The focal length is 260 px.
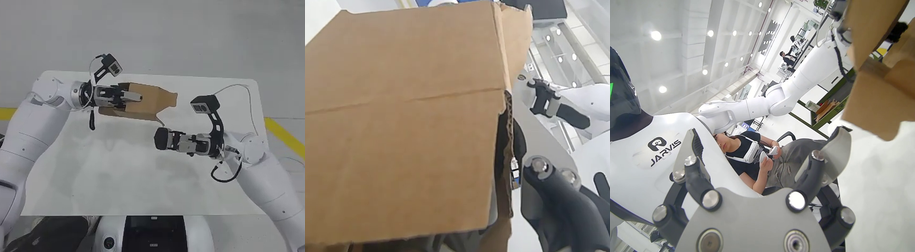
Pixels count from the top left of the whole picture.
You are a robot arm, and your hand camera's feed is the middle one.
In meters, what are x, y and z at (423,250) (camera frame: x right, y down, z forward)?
(-0.008, 0.030, 0.066)

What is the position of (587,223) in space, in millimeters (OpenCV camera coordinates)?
(36, 27, 68)

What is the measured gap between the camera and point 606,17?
5117 millimetres

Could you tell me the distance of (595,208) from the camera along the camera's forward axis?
7.6cm

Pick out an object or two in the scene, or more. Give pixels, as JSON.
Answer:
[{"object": "cardboard panel", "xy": [358, 133]}]

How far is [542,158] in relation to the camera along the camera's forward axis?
3.53 inches

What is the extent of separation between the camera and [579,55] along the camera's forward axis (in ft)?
18.77

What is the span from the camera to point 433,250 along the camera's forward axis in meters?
0.07

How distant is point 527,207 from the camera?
89 mm

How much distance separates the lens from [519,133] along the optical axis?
0.10 meters

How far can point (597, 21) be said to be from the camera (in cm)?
547.1
